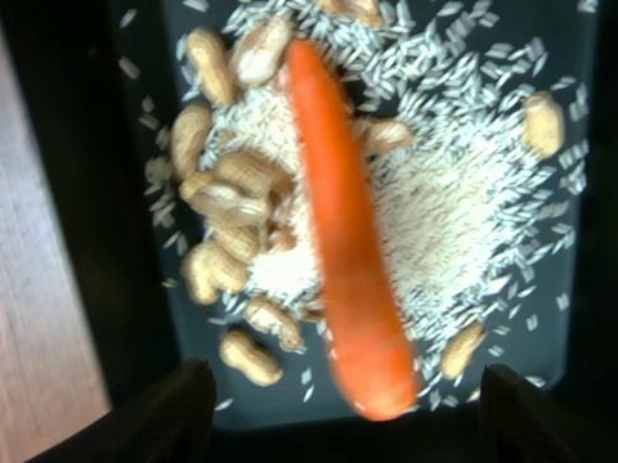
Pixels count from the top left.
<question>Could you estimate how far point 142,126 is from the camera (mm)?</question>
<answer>Point 142,126 sits about 151 millimetres away.</answer>
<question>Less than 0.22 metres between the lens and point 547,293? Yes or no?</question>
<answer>Yes.</answer>
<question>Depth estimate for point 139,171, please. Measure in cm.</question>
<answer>Estimated at 15.5 centimetres.</answer>
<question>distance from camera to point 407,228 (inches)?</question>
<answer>6.3 inches.</answer>
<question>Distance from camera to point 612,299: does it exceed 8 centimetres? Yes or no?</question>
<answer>Yes.</answer>
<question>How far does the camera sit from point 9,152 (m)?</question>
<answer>Depth: 0.159 metres.</answer>
